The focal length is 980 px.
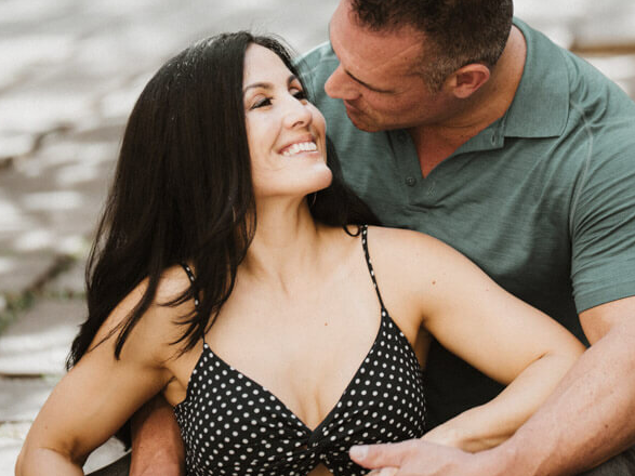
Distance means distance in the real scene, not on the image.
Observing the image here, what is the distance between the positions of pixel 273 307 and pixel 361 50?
68 centimetres

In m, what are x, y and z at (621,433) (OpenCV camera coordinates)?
(0.64, 0.41, 2.03)

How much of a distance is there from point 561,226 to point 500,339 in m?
0.37

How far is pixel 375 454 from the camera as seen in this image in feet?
6.60

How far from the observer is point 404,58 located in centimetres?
239

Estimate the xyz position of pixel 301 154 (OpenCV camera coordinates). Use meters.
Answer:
(-0.04, -0.19, 2.21)

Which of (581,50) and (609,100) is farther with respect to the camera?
(581,50)

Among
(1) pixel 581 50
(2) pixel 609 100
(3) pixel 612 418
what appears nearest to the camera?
(3) pixel 612 418

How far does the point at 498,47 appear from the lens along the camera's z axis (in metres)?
2.41

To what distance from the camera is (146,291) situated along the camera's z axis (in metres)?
2.22

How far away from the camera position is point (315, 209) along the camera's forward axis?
7.85 feet

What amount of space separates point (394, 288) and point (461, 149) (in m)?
0.45

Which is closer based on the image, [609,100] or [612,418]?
[612,418]

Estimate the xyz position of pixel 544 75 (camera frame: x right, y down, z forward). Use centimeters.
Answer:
(58, -41, 247)

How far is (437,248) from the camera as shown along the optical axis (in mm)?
2303

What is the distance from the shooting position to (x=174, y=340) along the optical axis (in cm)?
220

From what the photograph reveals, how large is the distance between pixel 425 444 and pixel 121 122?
4268 mm

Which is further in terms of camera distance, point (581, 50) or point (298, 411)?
point (581, 50)

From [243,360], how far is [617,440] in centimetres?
82

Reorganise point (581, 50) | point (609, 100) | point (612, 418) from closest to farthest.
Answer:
point (612, 418) < point (609, 100) < point (581, 50)

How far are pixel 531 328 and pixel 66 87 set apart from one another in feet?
16.7

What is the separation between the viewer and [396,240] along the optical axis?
231 cm

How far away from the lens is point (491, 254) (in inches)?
95.7
